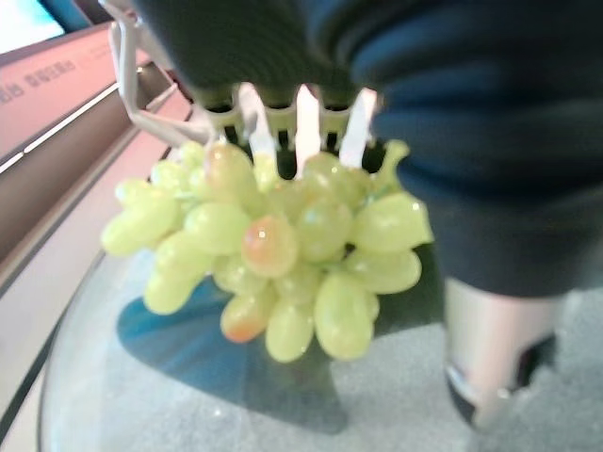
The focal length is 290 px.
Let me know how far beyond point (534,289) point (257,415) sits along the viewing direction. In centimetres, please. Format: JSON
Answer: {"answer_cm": 8.0}
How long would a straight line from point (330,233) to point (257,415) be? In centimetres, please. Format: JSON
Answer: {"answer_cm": 9.3}
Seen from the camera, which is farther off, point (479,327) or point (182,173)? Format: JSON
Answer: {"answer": "point (182,173)"}
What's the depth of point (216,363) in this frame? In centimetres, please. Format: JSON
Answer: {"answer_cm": 18.5}
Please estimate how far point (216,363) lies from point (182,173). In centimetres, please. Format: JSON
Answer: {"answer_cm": 11.7}
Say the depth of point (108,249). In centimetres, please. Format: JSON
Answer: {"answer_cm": 15.5}
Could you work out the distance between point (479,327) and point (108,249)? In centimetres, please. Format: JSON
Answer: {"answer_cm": 16.8}
